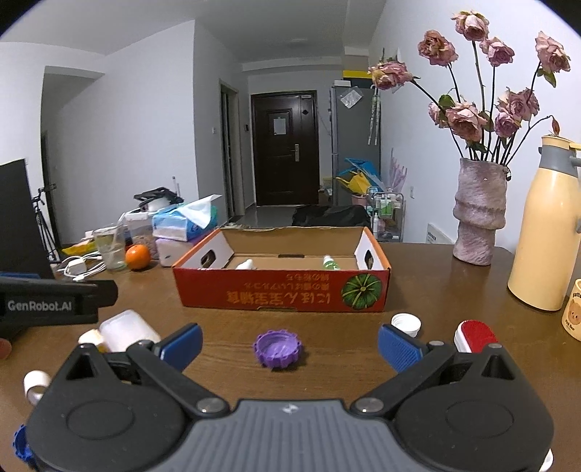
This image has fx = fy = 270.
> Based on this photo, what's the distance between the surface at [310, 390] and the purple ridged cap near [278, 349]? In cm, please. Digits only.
7
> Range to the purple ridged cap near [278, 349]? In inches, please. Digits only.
12
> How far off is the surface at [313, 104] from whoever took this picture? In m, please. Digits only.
4.12
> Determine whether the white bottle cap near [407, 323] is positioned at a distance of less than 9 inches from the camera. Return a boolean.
false
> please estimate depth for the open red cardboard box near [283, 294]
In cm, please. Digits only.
39
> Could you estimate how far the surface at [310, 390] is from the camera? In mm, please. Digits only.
262
